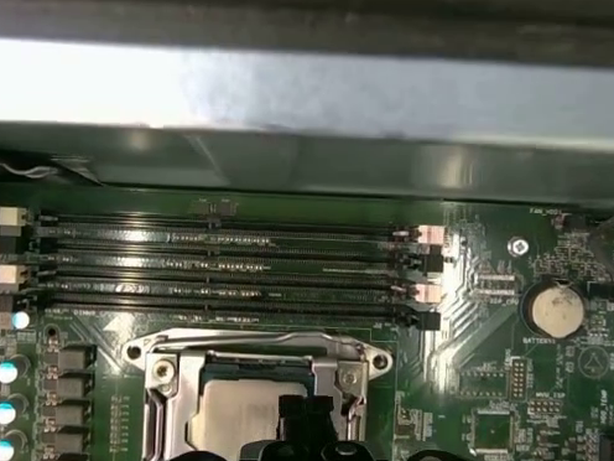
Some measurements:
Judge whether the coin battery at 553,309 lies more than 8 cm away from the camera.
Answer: yes
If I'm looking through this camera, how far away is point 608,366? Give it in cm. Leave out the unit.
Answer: 19.9
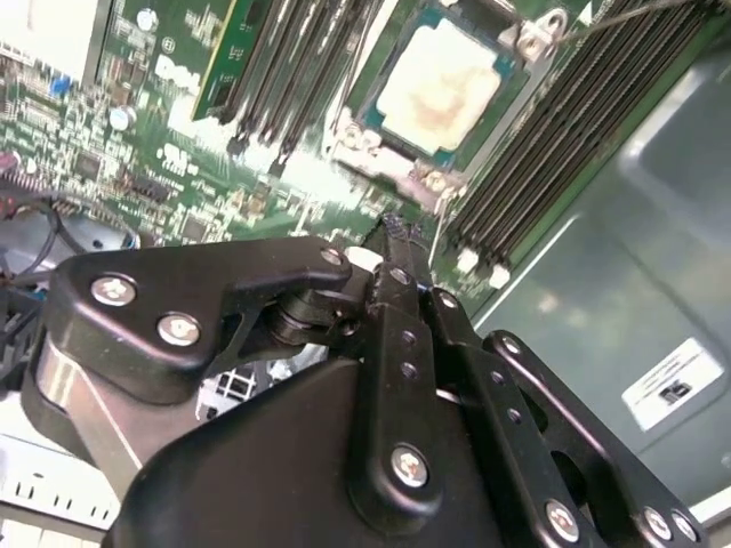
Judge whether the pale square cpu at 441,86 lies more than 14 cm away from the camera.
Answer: yes
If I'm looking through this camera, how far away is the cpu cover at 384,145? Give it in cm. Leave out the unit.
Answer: 21.0
